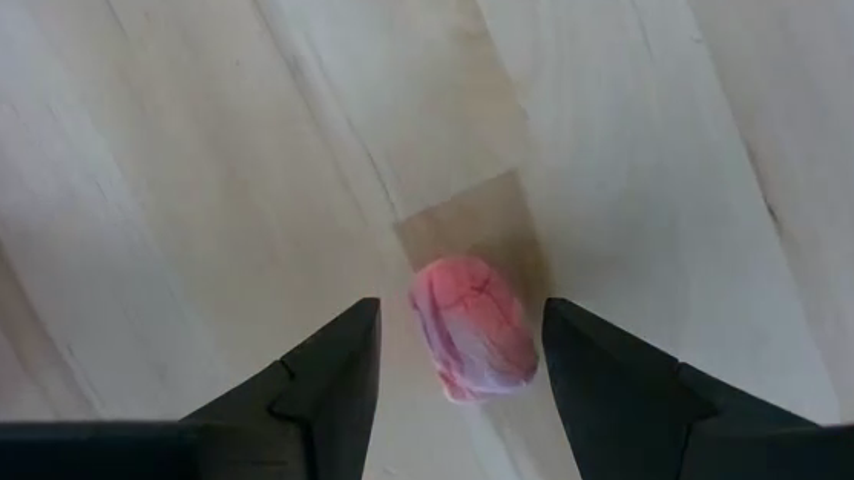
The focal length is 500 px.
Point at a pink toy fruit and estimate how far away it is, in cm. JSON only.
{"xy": [468, 325], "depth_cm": 9.8}
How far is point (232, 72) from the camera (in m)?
0.110
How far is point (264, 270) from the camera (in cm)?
11.6
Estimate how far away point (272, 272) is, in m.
0.116
